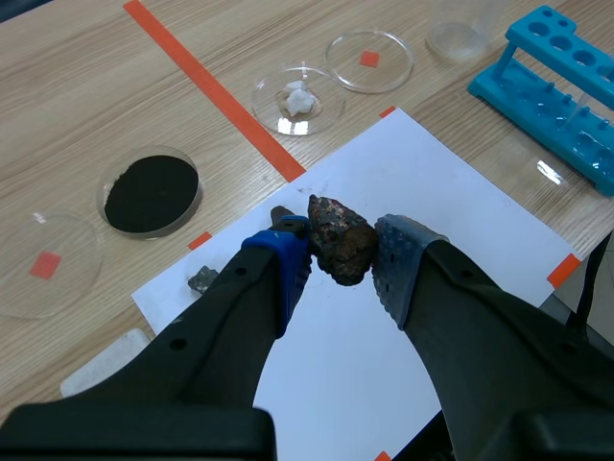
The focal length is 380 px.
Operator: the depth at the point at (8, 132)? Reply in plain English.
Robot: 35.9 centimetres.
Operator: For the point at (292, 368) and the brown mineral at (340, 245), whose distance to the camera is larger? Reply in plain English.
Robot: The point at (292, 368), I'd say.
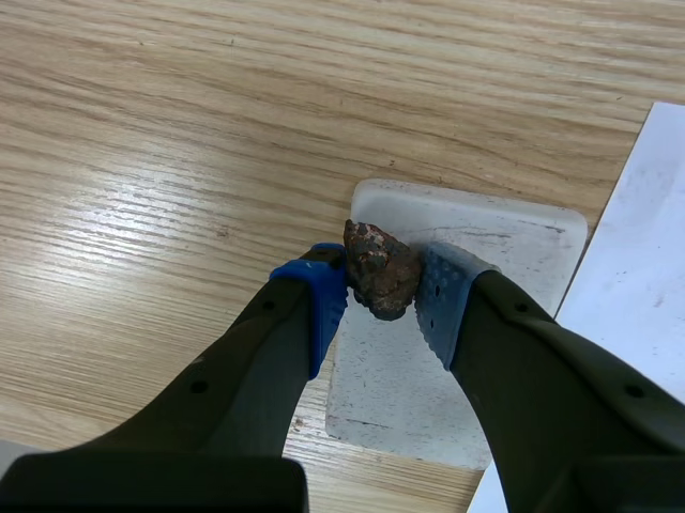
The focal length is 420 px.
Operator: the depth at the point at (559, 357)? Reply in plain English.
Robot: 8.0 centimetres.
Operator: For the point at (352, 482) and the white streak plate at (503, 241), whose distance to the camera is larger? Reply in plain English.
Robot: The point at (352, 482), I'd say.
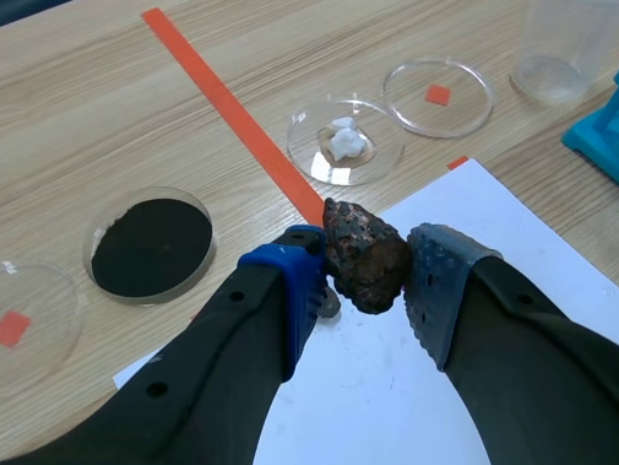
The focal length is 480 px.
Operator: the depth at the point at (121, 372)? Reply in plain English.
Robot: 28.7 centimetres.
Operator: For the white paper sheet at (419, 441) and the point at (280, 315), whose distance to the camera is larger? Reply in plain English.
Robot: The white paper sheet at (419, 441), I'd say.
